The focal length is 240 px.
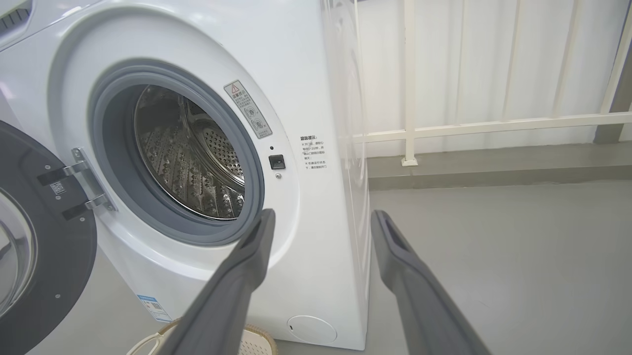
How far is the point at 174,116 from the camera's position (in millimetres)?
669

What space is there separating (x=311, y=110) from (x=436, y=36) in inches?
36.55

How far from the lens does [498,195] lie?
94.8 cm

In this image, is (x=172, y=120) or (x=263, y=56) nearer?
(x=263, y=56)

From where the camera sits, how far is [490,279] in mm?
622

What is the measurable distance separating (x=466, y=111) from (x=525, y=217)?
0.482 m

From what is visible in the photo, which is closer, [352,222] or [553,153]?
[352,222]

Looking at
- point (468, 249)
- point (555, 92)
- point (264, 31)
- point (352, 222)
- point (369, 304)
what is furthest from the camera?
point (555, 92)

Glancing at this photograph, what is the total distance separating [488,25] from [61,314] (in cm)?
146.1

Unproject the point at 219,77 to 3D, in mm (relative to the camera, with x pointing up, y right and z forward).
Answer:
(133, -124, 312)

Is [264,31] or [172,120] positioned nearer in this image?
[264,31]

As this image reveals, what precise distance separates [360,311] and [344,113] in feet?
1.171

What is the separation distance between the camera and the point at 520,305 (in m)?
0.539

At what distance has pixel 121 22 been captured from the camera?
0.301m

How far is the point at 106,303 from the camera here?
30.67 inches

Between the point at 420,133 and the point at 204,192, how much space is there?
0.880 m

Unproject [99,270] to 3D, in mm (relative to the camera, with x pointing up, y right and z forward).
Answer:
(-369, -864, 939)

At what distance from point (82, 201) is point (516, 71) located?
1393 mm

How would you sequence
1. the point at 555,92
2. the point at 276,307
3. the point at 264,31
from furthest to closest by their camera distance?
the point at 555,92 → the point at 276,307 → the point at 264,31

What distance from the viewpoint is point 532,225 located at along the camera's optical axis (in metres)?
0.764

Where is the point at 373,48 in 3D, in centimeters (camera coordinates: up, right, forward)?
(53.0, 23.8, 96.2)

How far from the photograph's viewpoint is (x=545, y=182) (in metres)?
0.972

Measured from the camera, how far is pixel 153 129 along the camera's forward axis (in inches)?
22.43
